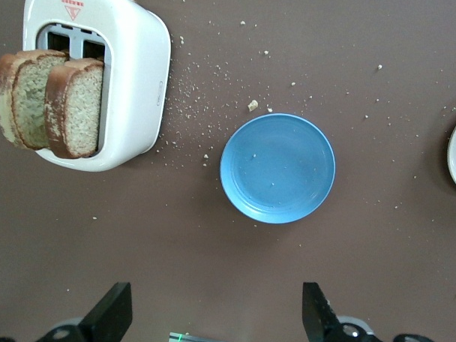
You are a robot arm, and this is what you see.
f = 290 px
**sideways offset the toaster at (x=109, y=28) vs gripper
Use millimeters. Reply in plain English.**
Laterally, the toaster at (x=109, y=28) lies away from the gripper tips by 130 millimeters to the left.

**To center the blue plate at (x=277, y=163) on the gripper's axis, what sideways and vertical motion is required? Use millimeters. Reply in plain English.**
Aligning the claw with the blue plate at (x=277, y=163) in the gripper frame takes 83 millimeters to the right and 57 millimeters up.

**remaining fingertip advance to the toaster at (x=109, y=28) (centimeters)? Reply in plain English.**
The remaining forward travel before the fingers are even with the toaster at (x=109, y=28) is 17.5 centimeters.

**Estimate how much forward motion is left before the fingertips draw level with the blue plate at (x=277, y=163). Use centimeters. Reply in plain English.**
Along the gripper's pointing direction, the blue plate at (x=277, y=163) lies ahead of the fingertips by 35.9 centimeters.

